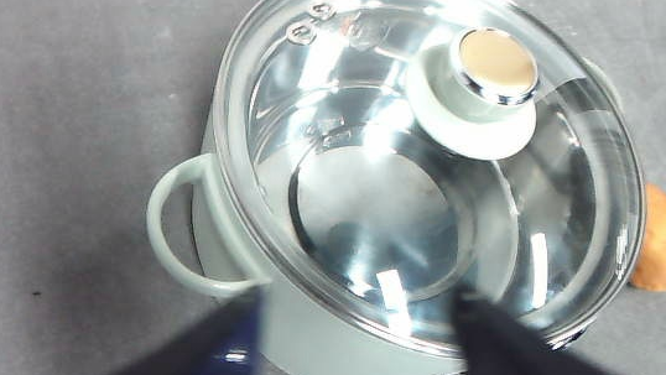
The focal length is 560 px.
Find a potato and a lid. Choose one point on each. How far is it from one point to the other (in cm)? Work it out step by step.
Potato: at (664, 267), depth ≈ 43.1 cm
Lid: at (380, 218), depth ≈ 39.4 cm
Gap in the image plane ≈ 22.1 cm
Depth gap = 43.1 − 39.4 = 3.7 cm
Distance = √(gap in the image plane² + depth gap²) = √(22.1² + 3.7²) = 22.4 cm
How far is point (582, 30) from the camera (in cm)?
59.6
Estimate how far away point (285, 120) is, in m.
0.350
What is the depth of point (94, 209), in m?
0.373
